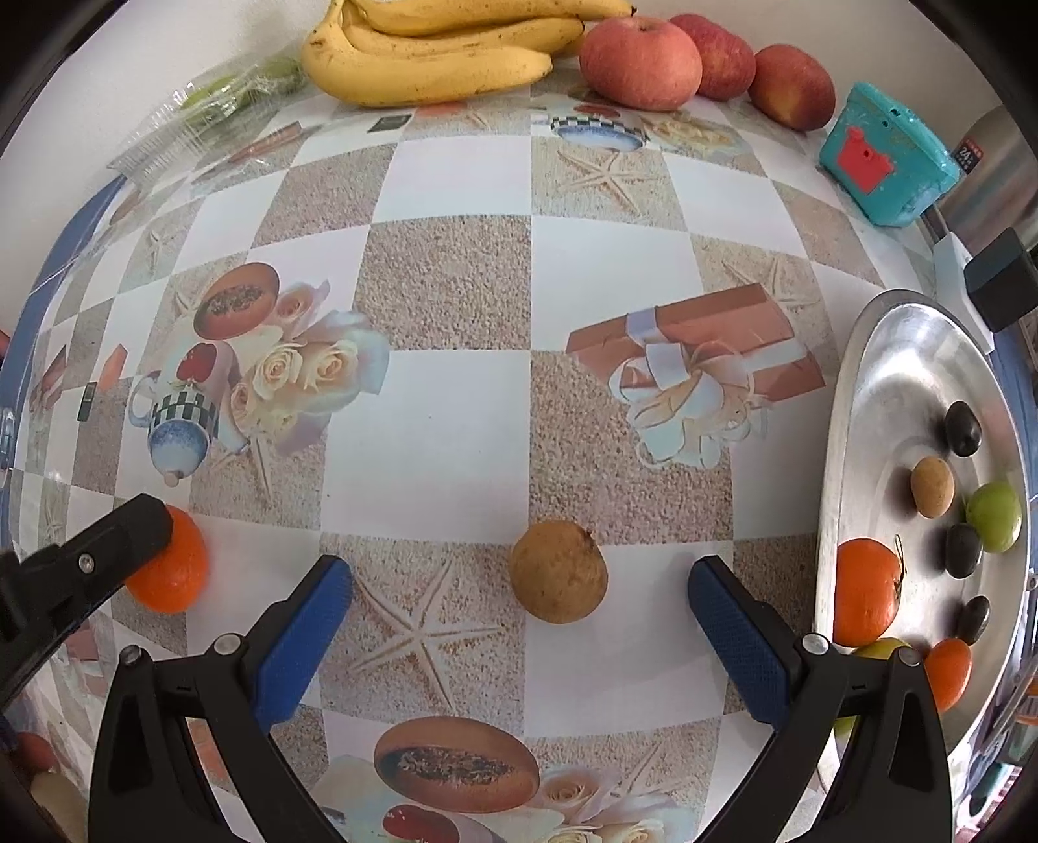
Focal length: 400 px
**Let's figure out how wide the small brown fruit located at 556,566 is. Give it in mm.**
23 mm

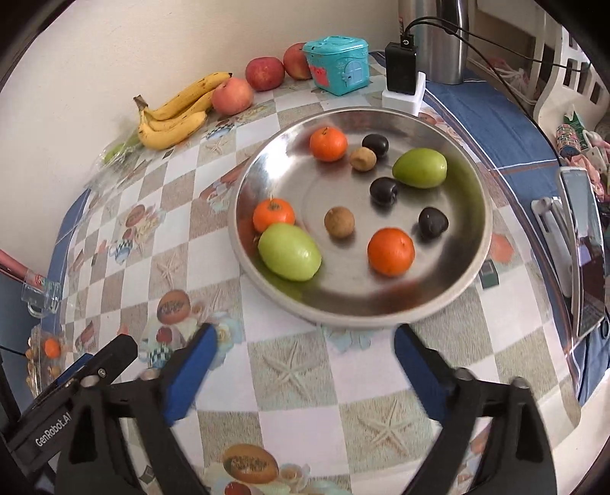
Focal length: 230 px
**Let's figure out how wide the pale green fruit located at 286,248 is. Give it in mm.**
49 mm

